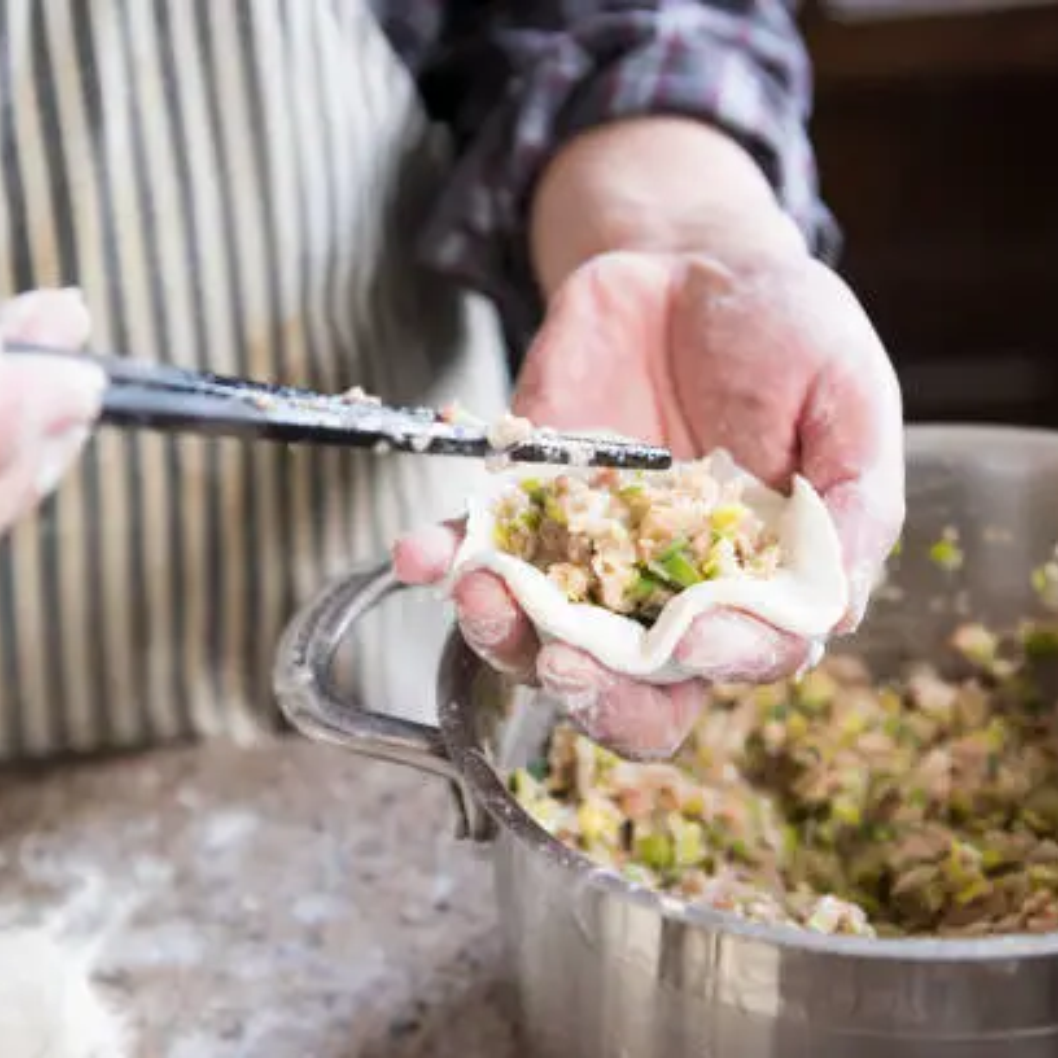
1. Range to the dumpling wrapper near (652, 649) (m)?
It's about 0.601 m away.
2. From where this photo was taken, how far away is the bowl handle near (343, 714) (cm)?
About 60.6 cm from the camera.
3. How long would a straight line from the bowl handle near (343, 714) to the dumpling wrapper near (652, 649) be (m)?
approx 0.065 m
